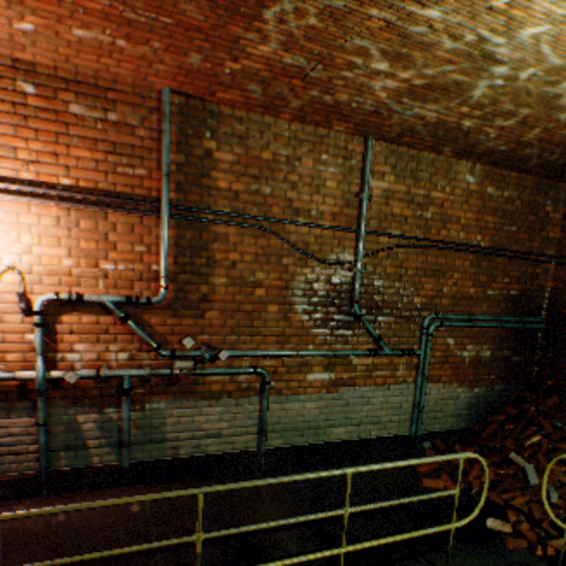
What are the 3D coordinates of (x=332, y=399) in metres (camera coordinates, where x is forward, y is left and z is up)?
(6.92, -0.65, -1.50)

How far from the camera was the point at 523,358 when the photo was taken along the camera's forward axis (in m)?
8.09

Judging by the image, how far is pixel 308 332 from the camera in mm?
6731

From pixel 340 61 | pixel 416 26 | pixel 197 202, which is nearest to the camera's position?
pixel 416 26

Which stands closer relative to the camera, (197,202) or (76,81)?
(76,81)

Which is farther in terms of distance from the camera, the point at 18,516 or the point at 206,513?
the point at 206,513

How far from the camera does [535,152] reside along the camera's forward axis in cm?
697

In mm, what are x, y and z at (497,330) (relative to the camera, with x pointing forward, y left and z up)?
(7843, -3221, -696)

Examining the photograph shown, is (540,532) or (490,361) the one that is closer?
(540,532)

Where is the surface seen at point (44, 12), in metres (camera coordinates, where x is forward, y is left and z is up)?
(4.89, 1.69, 1.93)

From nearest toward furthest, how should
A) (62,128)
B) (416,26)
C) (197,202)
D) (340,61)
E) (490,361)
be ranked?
(416,26)
(340,61)
(62,128)
(197,202)
(490,361)

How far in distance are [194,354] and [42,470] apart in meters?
1.83

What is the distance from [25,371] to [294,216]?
314cm

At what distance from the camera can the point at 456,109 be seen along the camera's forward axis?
19.5ft

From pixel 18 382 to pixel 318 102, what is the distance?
401 centimetres

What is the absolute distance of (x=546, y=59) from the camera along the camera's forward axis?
4.43 m

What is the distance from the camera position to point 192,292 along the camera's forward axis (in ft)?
20.4

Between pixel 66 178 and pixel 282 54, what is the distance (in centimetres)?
228

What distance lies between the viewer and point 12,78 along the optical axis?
5563mm

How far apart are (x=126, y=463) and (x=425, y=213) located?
4652 millimetres

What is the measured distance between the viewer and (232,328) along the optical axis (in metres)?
6.39

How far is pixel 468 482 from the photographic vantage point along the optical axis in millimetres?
6923

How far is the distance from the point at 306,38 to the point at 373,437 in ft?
15.6
